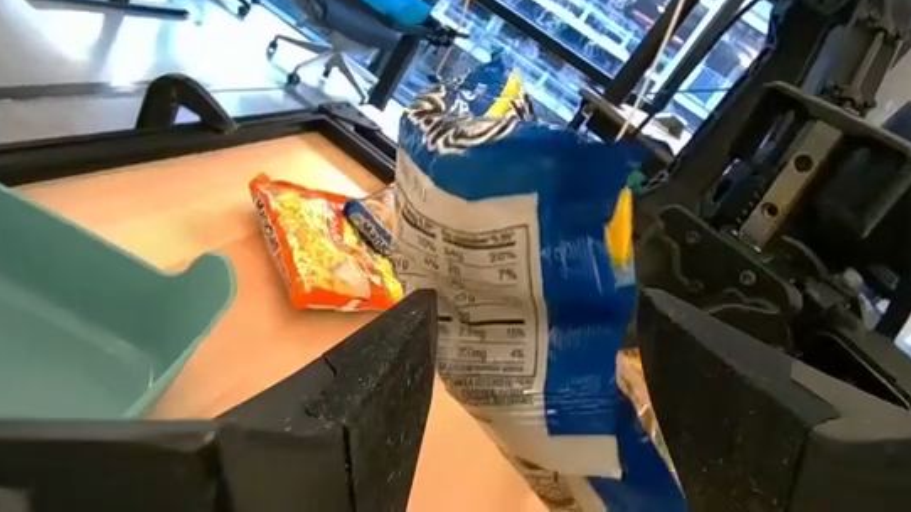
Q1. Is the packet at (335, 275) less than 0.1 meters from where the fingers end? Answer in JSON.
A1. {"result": false}

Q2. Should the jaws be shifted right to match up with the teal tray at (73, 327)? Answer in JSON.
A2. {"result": false}

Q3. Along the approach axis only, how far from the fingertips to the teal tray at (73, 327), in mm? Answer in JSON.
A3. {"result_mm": 151}

